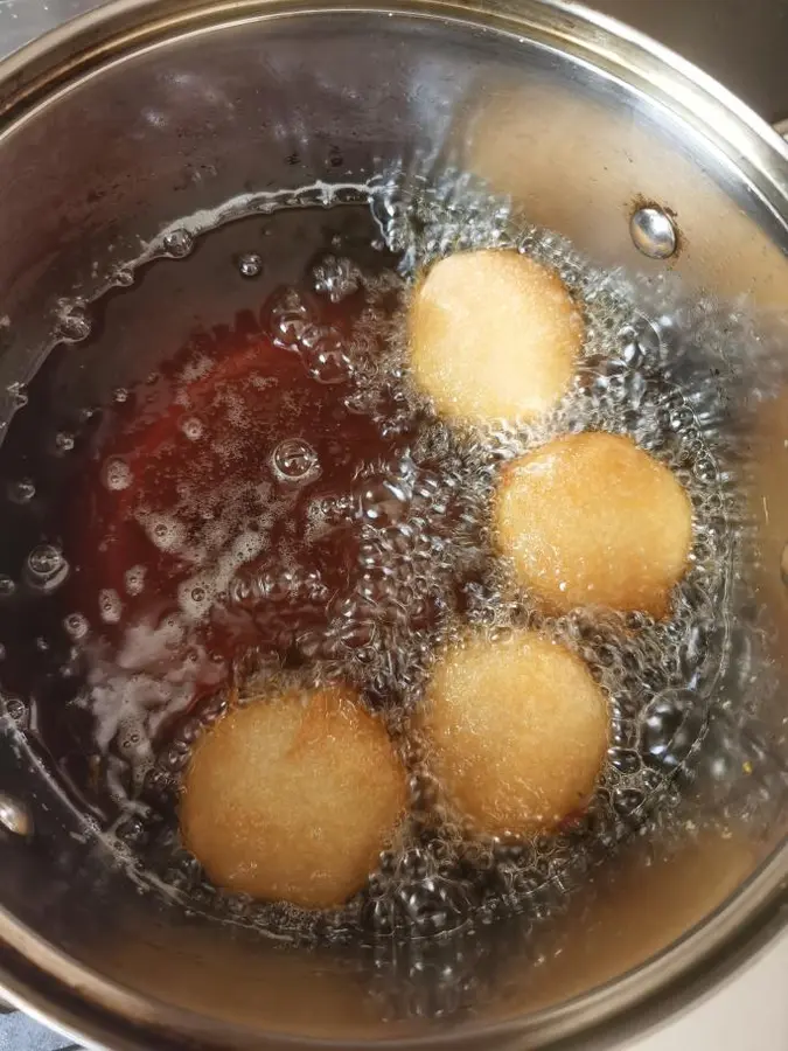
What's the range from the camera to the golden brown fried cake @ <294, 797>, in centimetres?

33.7 centimetres.

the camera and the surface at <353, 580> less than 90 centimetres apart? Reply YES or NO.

YES.

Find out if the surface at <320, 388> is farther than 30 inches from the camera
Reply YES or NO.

NO.

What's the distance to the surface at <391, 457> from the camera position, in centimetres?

40.3 centimetres.

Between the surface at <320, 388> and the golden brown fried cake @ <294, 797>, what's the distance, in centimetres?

13.6 centimetres.

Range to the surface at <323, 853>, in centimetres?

33.9 centimetres.

